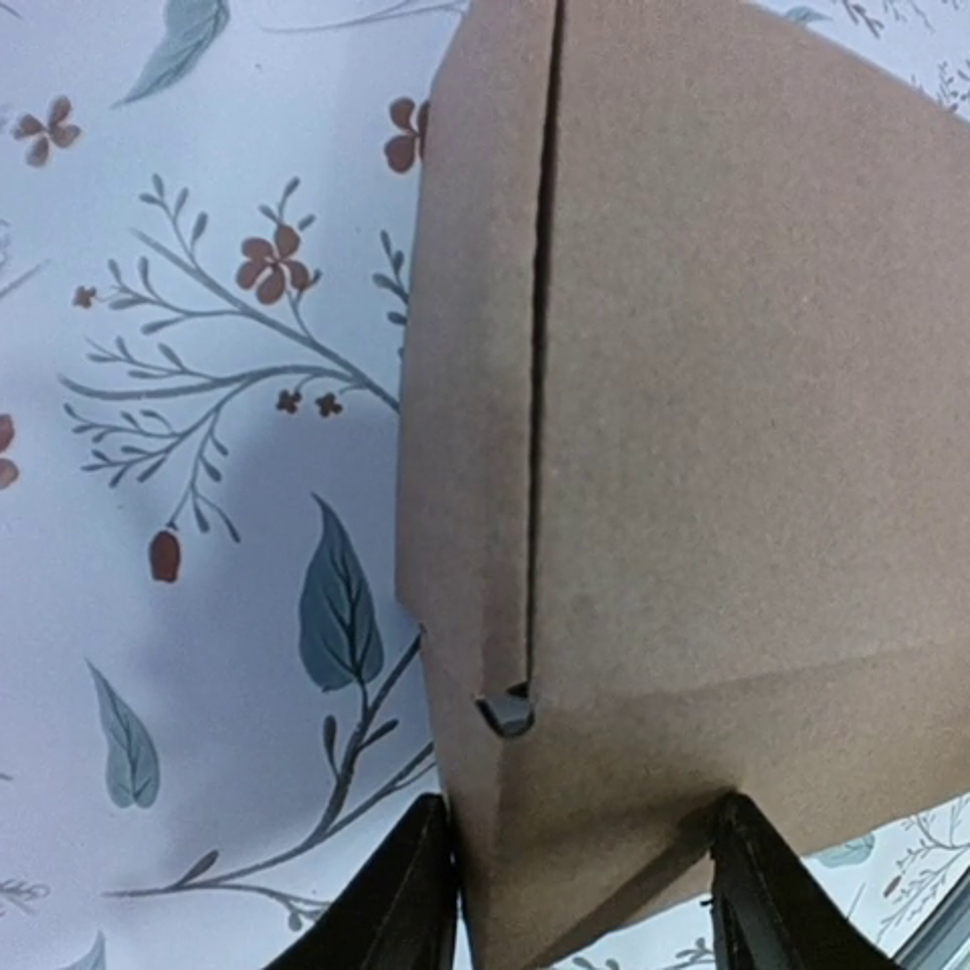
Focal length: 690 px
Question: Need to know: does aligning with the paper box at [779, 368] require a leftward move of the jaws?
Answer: no

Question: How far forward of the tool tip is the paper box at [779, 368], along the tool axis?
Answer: 1.7 cm

